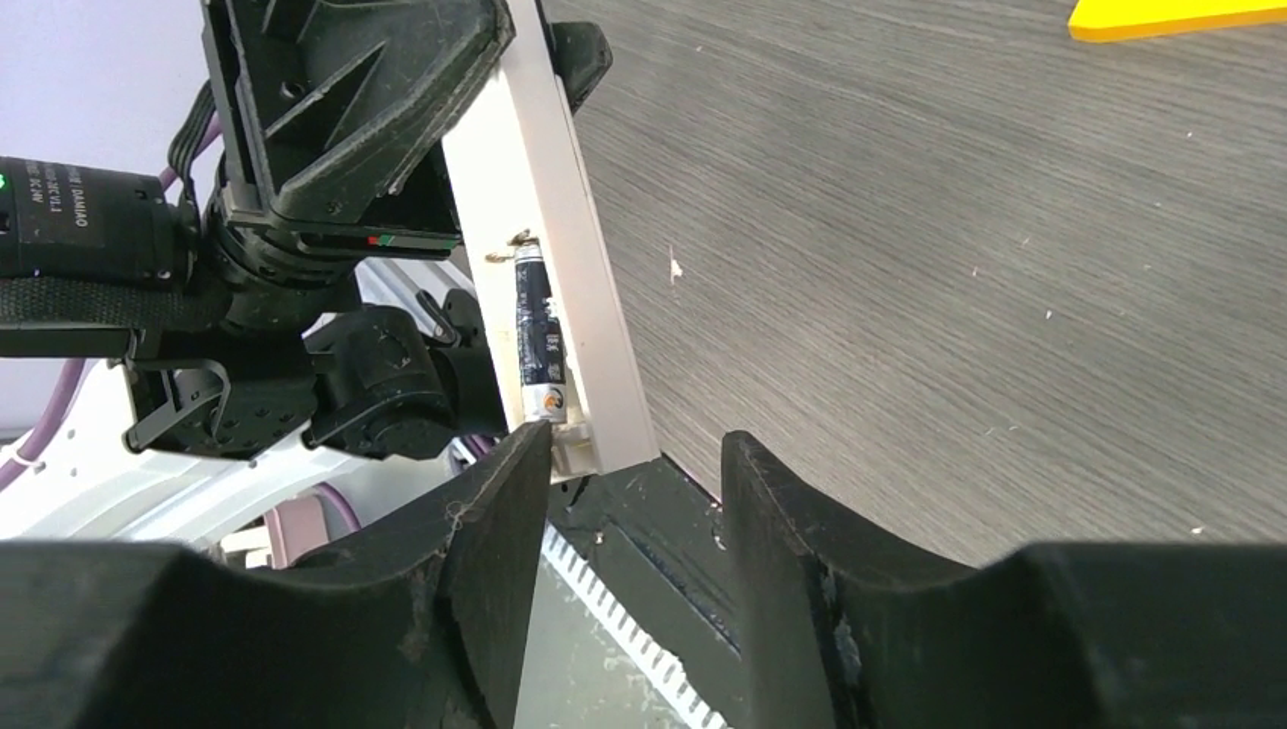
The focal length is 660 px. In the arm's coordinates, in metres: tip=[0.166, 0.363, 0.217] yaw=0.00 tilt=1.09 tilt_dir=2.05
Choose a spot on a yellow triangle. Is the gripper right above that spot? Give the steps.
Yellow triangle: pixel (1101, 29)
Going straight down, the gripper lands at: (633, 440)
Gap right in the picture ≈ 0.070 m
Gap up in the picture ≈ 0.147 m
Picture right, in the arm's axes = (cos(yaw), sin(yaw)) = (cos(0.00), sin(0.00)) = (1.000, 0.000)
Picture up, in the arm's axes = (-sin(yaw), cos(yaw)) = (0.000, 1.000)
Move = gap right × picture right + gap up × picture up = 0.070 × (1.000, 0.000) + 0.147 × (0.000, 1.000) = (0.070, 0.147) m
New position = tip + move = (0.166, 0.363) + (0.070, 0.147) = (0.236, 0.510) m
Distance to move = √(0.070² + 0.147²) = 0.163 m
Lined up (within 0.02 m)? 0.163 ≥ 0.02, so no
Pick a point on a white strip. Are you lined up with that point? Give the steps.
White strip: pixel (654, 659)
Going straight down, the gripper lands at: (633, 440)
Gap right in the picture ≈ -0.166 m (as if seen from straight overhead; perspective puts the point's pixel right of the landing spot)
Gap up in the picture ≈ -0.160 m
Picture right, in the arm's axes = (cos(yaw), sin(yaw)) = (cos(0.00), sin(0.00)) = (1.000, 0.000)
Picture up, in the arm's axes = (-sin(yaw), cos(yaw)) = (0.000, 1.000)
Move = gap right × picture right + gap up × picture up = -0.166 × (1.000, 0.000) + (-0.160) × (0.000, 1.000) = (-0.166, -0.160) m
New position = tip + move = (0.166, 0.363) + (-0.166, -0.160) = (0.000, 0.203) m
Distance to move = √((-0.166)² + (-0.160)²) = 0.231 m
Lined up (within 0.02 m)? 0.231 ≥ 0.02, so no
